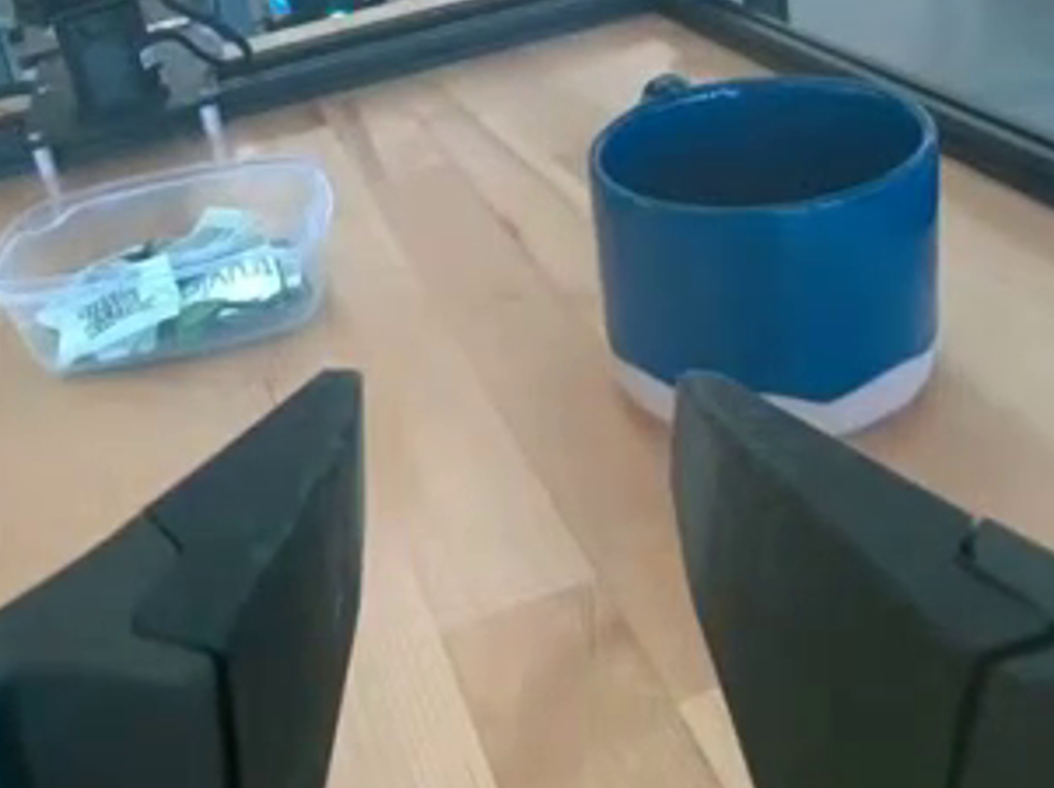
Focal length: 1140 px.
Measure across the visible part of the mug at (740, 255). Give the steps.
True span ~ 9.4 cm
Endpoints: (600, 255), (936, 255)
Apparent span = 936 - 600 = 336 px
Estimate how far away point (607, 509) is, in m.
0.327
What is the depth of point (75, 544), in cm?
36.3
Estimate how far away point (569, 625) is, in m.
0.290
